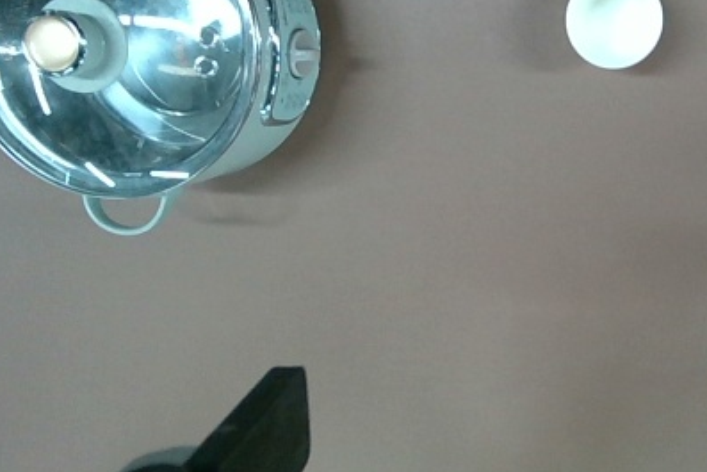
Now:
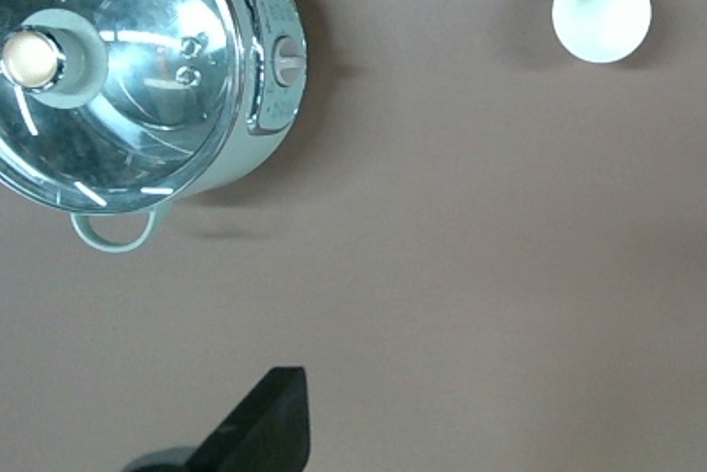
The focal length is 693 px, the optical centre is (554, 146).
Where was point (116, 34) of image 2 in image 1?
[132, 19]
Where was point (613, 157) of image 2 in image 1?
[618, 160]
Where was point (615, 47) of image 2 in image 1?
[626, 53]
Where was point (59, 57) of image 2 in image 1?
[81, 43]
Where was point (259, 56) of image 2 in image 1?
[275, 47]
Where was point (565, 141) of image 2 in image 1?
[571, 143]
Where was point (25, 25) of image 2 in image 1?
[48, 10]
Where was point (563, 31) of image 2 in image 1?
[575, 35]
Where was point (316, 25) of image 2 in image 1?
[329, 18]
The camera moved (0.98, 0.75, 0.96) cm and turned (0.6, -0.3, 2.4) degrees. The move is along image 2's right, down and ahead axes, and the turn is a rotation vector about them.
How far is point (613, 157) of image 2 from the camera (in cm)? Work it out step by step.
Same point in image 1: (618, 160)
Lens distortion: small
Without the rotation = (618, 160) rotated by (-0.6, 0.3, -2.4) degrees = (622, 164)
Parallax in x = 622 - 613 = 9 px, too small to triangulate
Depth ≈ 64.0 cm
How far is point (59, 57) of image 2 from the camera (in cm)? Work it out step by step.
Same point in image 1: (81, 43)
Lens distortion: small
Without the rotation = (81, 43) rotated by (-0.6, 0.3, -2.4) degrees = (83, 70)
Parallax in x = 83 - 59 = 24 px
Pixels from centre = 83 - 554 = -471 px
Depth = (focal length · move right - pixels from centre · move ahead) / parallax = (693 · 0.98 - (-471) · 0.96) / 24 = (679.14 - (-452.16)) / 24 = 1131.3 / 24 = 47.1 cm
